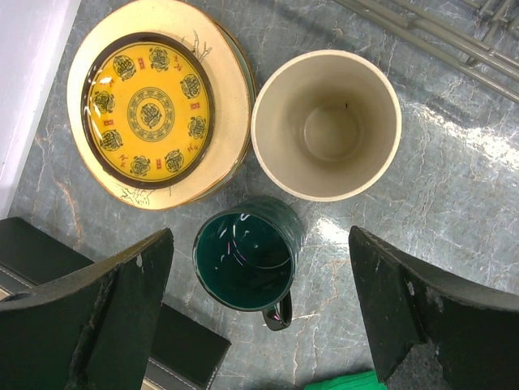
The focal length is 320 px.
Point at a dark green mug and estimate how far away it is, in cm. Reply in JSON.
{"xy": [247, 260], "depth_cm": 34.5}
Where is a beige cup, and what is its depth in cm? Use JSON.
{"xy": [326, 123], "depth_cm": 30.7}
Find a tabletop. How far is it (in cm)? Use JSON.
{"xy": [454, 187], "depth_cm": 28.9}
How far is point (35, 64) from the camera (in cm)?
37.7
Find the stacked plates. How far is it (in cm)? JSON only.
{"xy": [158, 101], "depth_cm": 32.2}
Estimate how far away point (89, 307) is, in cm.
8.0
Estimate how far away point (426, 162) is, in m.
0.292
